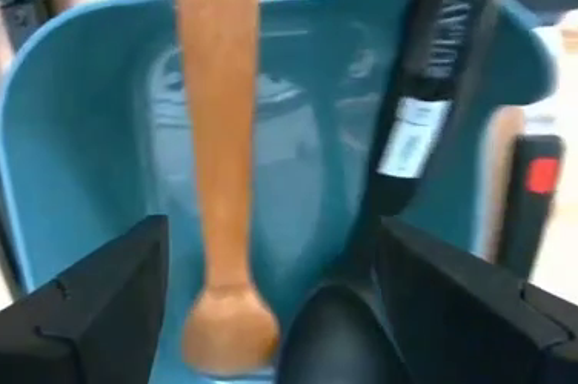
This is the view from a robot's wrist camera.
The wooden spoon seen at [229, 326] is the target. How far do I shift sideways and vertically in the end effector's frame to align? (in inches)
Left by 0.3 inches / down by 5.1 inches.
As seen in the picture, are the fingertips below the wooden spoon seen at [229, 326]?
No.
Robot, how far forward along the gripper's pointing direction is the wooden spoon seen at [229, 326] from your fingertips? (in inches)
Roughly 5.1 inches.
